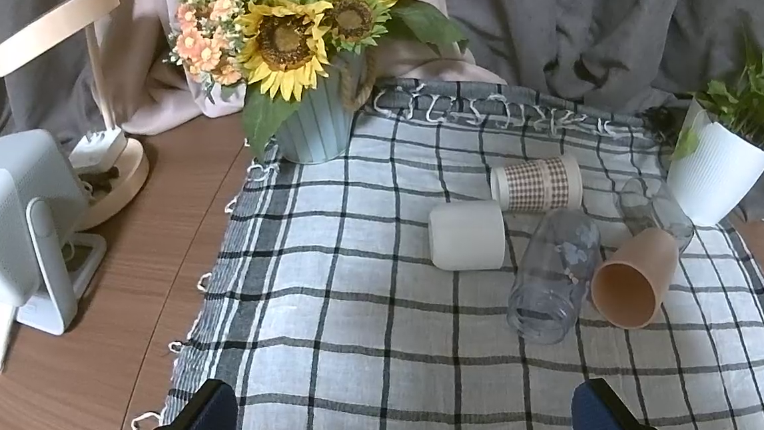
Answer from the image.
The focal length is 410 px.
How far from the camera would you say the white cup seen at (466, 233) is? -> 367 millimetres
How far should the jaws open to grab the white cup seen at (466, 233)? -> 69 millimetres
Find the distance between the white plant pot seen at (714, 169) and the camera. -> 409 millimetres
